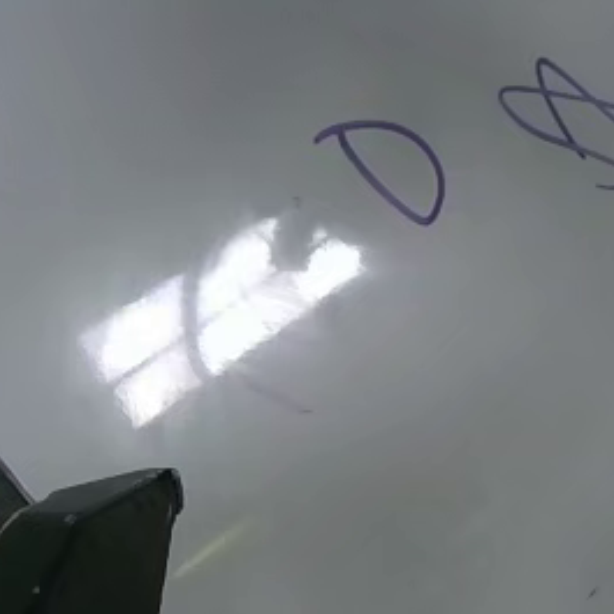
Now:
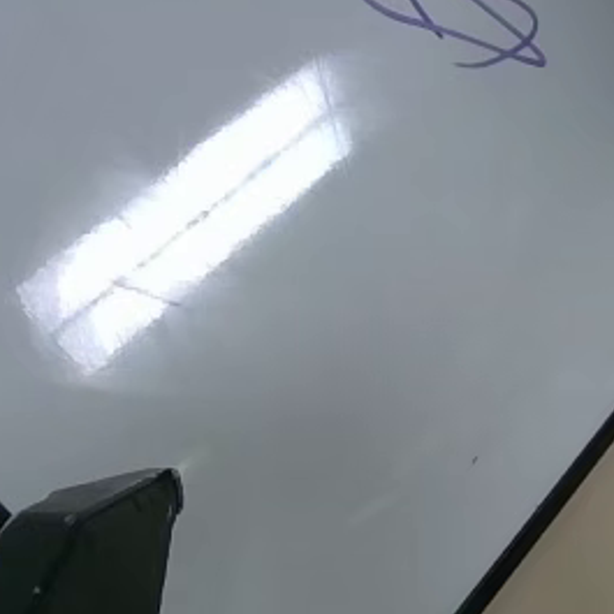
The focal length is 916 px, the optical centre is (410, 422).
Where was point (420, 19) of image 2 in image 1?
[564, 139]
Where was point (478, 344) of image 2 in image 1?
[603, 472]
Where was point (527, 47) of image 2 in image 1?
out of view
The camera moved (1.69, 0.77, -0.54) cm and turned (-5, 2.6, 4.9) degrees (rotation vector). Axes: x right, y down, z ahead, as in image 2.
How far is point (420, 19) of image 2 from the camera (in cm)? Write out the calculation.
In image 1: (564, 139)
Lens distortion: small
Corrected for the turn = (564, 139) rotated by (5, -2.6, -4.9) degrees = (497, 40)
Shift in x = 497 − 420 = 77 px
Pixels from centre = 497 − 410 = 87 px
Depth = (focal length × move right − pixels from centre × move ahead) ÷ shift = (916 × 1.69 − 87 × (-0.54)) ÷ 77 = (1548.04 − (-46.98)) ÷ 77 = 1595.02 ÷ 77 = 20.7 cm
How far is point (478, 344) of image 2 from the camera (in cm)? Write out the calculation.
In image 1: (603, 472)
Lens distortion: small
Corrected for the turn = (603, 472) rotated by (5, -2.6, -4.9) degrees = (560, 377)
Shift in x = 560 − 478 = 82 px
Pixels from centre = 560 − 410 = 150 px
Depth = (focal length × move right − pixels from centre × move ahead) ÷ shift = (916 × 1.69 − 150 × (-0.54)) ÷ 82 = (1548.04 − (-81)) ÷ 82 = 1629.04 ÷ 82 = 19.9 cm
